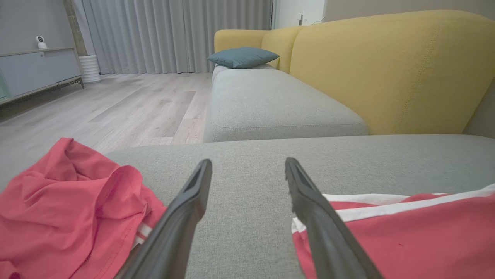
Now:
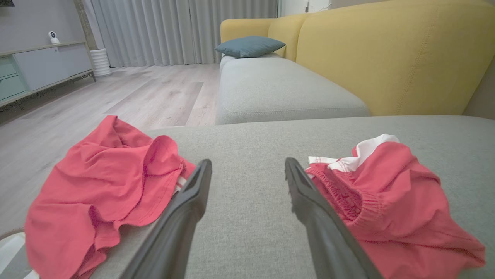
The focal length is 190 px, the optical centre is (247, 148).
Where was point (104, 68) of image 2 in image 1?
[93, 74]
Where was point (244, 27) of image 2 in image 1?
[238, 38]
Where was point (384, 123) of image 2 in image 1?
[389, 144]
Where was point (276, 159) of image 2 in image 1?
[270, 193]
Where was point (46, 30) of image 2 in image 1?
[34, 33]
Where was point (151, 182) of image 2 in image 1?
[107, 229]
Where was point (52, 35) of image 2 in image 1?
[40, 40]
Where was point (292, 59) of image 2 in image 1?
[286, 70]
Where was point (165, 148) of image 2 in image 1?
[129, 182]
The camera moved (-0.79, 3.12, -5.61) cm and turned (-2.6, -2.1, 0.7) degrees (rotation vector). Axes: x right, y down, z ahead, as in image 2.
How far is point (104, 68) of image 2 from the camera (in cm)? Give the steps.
Match in image 1: (93, 74)
Lens distortion: too large to triangulate
Depth ≈ 267.2 cm
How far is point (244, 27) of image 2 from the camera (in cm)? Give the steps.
Match in image 1: (238, 38)
Lens distortion: small
Without the rotation = (238, 38) rotated by (2.6, 2.1, -0.7) degrees = (243, 26)
Parallax in x = 243 - 244 = -1 px, too small to triangulate
Depth ≈ 250.1 cm
